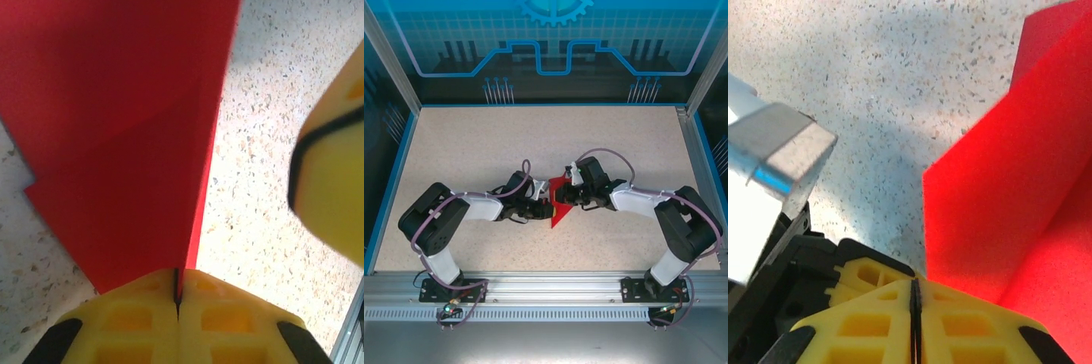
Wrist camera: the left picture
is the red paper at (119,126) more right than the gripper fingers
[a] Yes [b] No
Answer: b
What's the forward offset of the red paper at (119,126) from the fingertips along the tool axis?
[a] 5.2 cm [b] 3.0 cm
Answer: b
